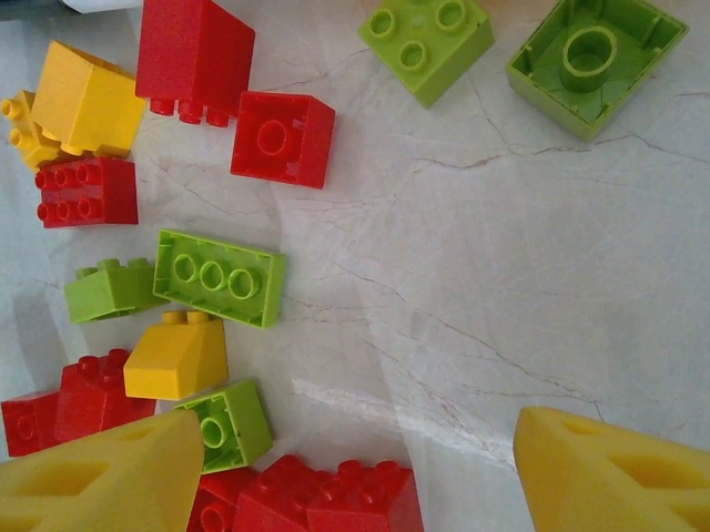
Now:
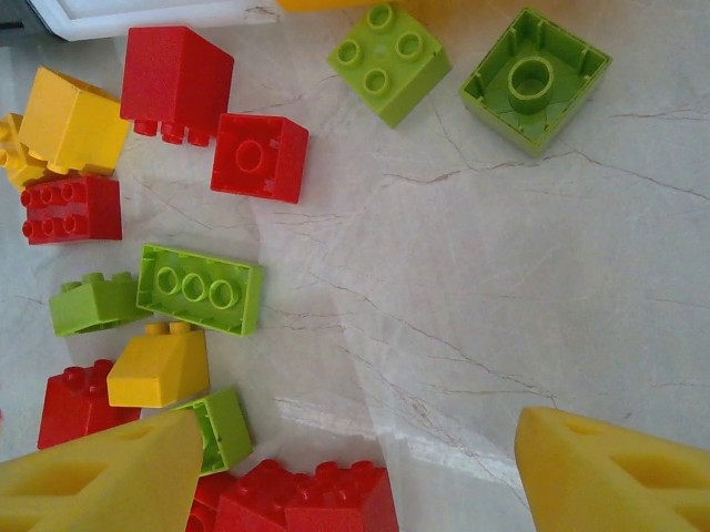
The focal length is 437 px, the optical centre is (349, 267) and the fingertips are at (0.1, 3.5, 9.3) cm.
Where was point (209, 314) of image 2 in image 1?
[228, 304]
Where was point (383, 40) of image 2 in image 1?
[421, 10]
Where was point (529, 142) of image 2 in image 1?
[585, 124]
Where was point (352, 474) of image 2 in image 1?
[376, 475]
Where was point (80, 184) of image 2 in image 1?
[94, 166]
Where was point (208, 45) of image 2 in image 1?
[227, 17]
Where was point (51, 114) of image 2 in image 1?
[64, 92]
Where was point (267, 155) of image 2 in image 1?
[291, 136]
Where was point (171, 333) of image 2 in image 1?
[188, 322]
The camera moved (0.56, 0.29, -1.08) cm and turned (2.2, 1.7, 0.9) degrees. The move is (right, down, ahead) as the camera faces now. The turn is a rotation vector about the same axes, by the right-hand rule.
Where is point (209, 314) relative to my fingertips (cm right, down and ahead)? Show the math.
Same point in image 1: (228, 304)
Lens distortion: small
Corrected for the turn = (228, 304) rotated by (-2.2, -1.7, -0.9) degrees = (214, 323)
Parallax in y = 323 - 314 = 9 px, too small to triangulate
Depth: about 20.1 cm
Right of the camera = (x - centre x) * depth / focal length = (209 - 349) * 20.1 / 437 = -6.4 cm
Down from the camera = (y - centre y) * depth / focal length = (314 - 267) * 20.1 / 437 = 2.2 cm
Offset = (right, down, depth) - fingertips = (-6.4, 2.2, 20.1) - (0.1, 3.5, 9.3) = (-6.5, -1.3, 10.8) cm
Between the fingers? no
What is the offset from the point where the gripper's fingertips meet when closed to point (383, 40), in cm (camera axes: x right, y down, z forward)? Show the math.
Same point in image 1: (421, 10)
Lens distortion: small
Corrected for the turn = (421, 10) rotated by (-2.2, -1.7, -0.9) degrees = (403, 32)
Parallax in x = 403 - 383 = 20 px
Pixels from centre = 403 - 349 = 54 px
Depth = (focal length * move right - pixels from centre * move ahead) / parallax = (437 * 0.56 - 54 * (-1.08)) / 20 = (244.72 - (-58.32)) / 20 = 303.04 / 20 = 15.2 cm
Right of the camera = (x - centre x) * depth / focal length = (383 - 349) * 15.2 / 437 = 1.2 cm
Down from the camera = (y - centre y) * depth / focal length = (40 - 267) * 15.2 / 437 = -7.9 cm
Offset = (right, down, depth) - fingertips = (1.2, -7.9, 15.2) - (0.1, 3.5, 9.3) = (1.1, -11.4, 5.9) cm
Between the fingers? no
